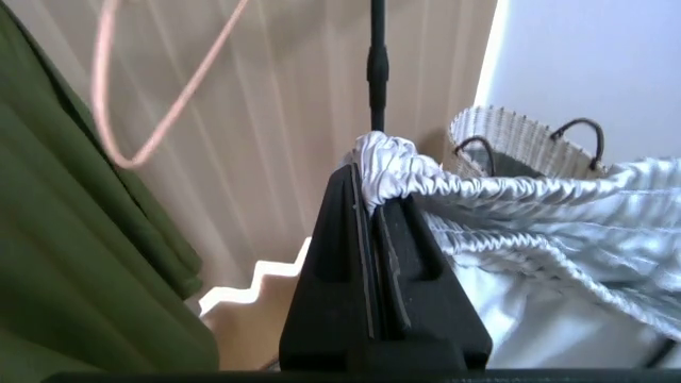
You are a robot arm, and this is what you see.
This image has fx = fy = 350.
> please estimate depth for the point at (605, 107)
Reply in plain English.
From the lens, the point at (605, 107) is about 1.069 m away.
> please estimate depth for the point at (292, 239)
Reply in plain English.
From the lens, the point at (292, 239) is about 1.093 m away.
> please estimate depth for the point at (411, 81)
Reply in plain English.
From the lens, the point at (411, 81) is about 1.037 m away.
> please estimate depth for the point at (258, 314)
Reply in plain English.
From the lens, the point at (258, 314) is about 1.017 m away.
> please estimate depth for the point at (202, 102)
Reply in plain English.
From the lens, the point at (202, 102) is about 0.690 m away.
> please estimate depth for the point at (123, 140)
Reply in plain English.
From the lens, the point at (123, 140) is about 0.633 m away.
